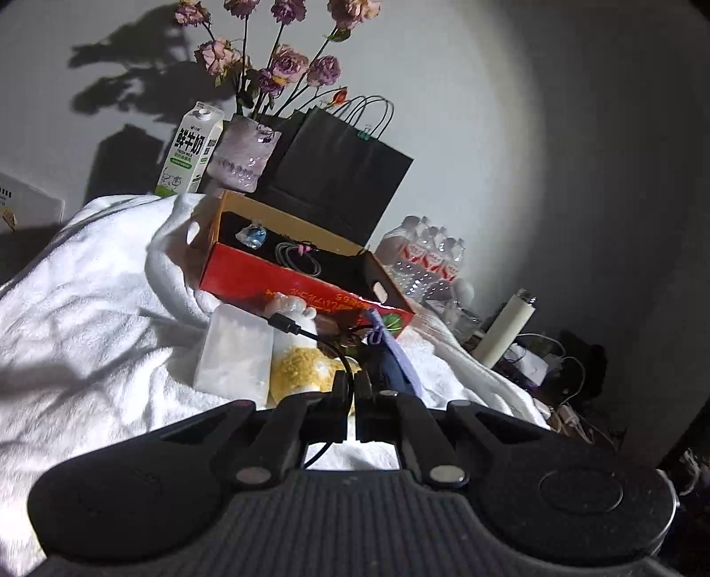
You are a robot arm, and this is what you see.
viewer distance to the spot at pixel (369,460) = 300 mm
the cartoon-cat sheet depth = not visible
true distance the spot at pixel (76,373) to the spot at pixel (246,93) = 595 mm
